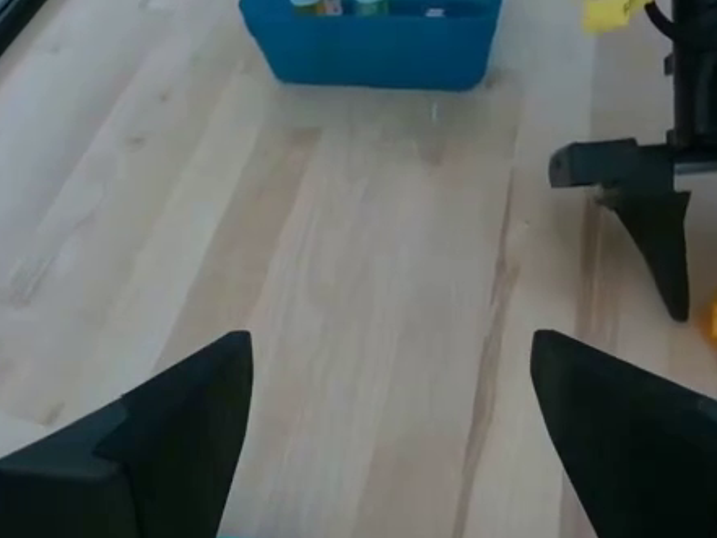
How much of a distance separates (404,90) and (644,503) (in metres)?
0.369

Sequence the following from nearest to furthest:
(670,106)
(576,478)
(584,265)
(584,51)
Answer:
(576,478), (584,265), (670,106), (584,51)

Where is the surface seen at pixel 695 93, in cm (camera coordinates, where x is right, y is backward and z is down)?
(16.5, -25.9, -8.6)

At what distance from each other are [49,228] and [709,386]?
430 millimetres

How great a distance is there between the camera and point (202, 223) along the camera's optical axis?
0.364 meters

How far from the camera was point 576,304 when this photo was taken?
302 millimetres

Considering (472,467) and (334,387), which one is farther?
(334,387)

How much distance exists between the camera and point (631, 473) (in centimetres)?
7.7

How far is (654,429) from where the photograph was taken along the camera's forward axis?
72mm

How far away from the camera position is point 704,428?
0.066m

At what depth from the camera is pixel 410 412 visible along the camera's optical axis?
0.930 ft

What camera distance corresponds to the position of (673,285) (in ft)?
0.912

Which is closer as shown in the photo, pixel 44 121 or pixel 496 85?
pixel 496 85

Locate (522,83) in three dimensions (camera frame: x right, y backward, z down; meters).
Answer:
(0.121, -0.391, -0.137)

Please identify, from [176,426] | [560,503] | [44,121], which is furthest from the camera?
[44,121]

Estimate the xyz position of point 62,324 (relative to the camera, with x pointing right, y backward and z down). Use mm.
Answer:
(-193, -337, 36)

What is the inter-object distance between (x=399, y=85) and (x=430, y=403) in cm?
24.2

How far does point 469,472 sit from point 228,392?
8.19 inches

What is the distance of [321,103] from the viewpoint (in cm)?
40.6

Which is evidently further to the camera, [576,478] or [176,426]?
[576,478]

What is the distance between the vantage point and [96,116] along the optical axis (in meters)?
0.433

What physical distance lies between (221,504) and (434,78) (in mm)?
357
